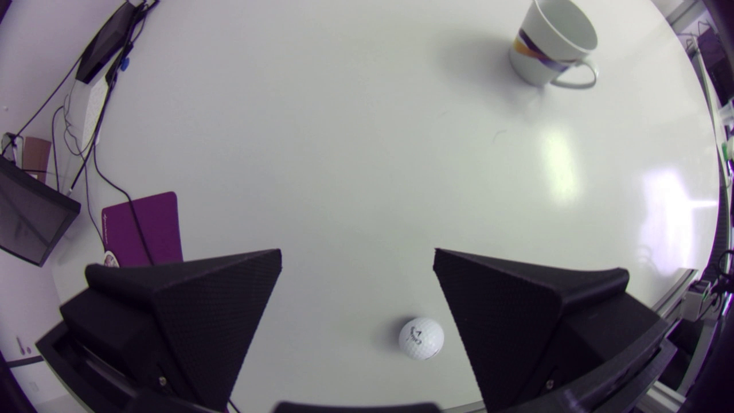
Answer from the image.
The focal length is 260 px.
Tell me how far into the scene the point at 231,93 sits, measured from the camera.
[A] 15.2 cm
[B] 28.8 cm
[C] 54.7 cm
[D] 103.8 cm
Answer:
B
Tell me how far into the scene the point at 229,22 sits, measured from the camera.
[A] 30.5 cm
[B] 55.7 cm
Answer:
A
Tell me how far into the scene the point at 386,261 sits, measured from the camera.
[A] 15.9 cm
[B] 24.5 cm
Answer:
B
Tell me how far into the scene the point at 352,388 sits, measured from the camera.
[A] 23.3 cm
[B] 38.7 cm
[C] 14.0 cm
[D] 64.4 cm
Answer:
A
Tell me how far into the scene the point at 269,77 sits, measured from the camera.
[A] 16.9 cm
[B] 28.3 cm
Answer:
B
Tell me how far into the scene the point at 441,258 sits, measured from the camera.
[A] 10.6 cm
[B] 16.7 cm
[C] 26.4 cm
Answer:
A
